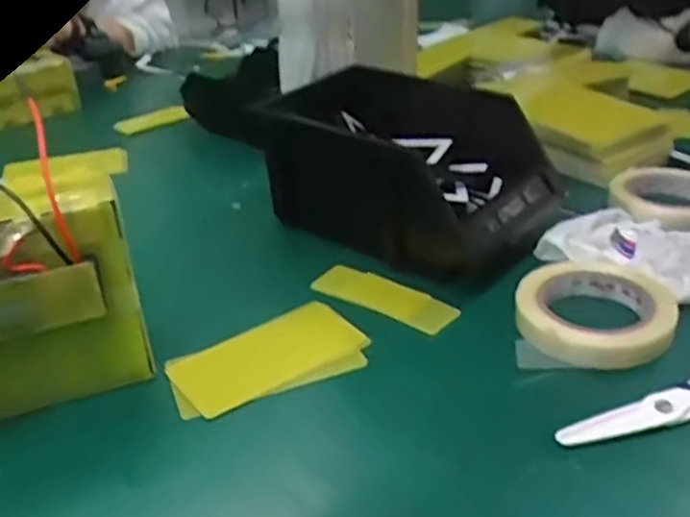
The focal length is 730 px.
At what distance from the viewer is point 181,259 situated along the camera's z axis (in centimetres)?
108.0

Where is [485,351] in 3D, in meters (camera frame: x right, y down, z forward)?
(0.102, 0.067, 0.527)

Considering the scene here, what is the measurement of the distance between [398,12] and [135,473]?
0.541 m

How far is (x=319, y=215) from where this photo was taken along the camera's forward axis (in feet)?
2.153

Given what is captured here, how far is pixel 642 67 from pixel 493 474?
961mm

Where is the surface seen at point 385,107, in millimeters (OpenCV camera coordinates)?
(40, -150, 723)

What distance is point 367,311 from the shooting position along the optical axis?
580 millimetres

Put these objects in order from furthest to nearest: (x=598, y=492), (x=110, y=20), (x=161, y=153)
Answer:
(x=110, y=20) → (x=161, y=153) → (x=598, y=492)

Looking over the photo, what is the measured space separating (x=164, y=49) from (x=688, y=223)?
913 mm

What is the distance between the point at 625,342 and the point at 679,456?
98mm

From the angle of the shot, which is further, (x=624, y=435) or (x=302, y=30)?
(x=302, y=30)

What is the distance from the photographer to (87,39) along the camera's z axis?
1.107 meters

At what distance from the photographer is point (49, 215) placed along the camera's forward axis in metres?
0.442

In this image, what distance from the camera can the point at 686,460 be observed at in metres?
0.429

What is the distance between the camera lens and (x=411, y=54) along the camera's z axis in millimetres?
816

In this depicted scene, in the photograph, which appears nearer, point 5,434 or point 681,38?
point 5,434

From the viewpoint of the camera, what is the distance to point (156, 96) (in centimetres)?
116.4

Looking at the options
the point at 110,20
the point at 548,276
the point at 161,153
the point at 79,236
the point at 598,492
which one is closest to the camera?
the point at 598,492

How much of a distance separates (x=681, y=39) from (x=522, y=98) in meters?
0.262

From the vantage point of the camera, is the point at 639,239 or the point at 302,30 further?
the point at 302,30

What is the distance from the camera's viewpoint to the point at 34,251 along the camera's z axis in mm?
443

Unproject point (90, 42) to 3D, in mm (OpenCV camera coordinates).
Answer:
(-387, -328, 1110)

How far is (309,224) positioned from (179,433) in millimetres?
259
